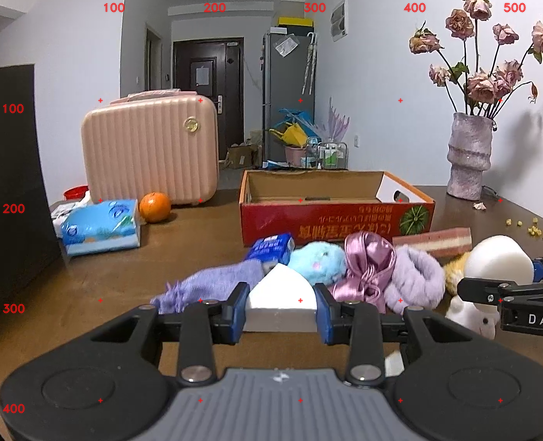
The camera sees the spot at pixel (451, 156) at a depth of 27 inches.
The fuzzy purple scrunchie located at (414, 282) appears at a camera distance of 11 inches.
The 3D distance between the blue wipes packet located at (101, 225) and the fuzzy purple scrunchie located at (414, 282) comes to 17 inches.
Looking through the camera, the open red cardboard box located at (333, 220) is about 17 inches away.
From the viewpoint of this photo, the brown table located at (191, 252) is 17 inches away.
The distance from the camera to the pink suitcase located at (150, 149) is 22 inches.
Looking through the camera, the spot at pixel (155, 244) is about 18 inches away.
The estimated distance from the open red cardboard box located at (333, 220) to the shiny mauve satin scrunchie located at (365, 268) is 5 inches.
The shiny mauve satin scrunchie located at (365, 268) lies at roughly 12 inches from the camera.
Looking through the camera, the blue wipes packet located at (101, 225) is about 16 inches away.
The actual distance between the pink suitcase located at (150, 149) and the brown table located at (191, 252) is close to 10 inches.
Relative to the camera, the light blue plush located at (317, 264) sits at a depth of 13 inches.
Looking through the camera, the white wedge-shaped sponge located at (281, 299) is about 5 inches away.
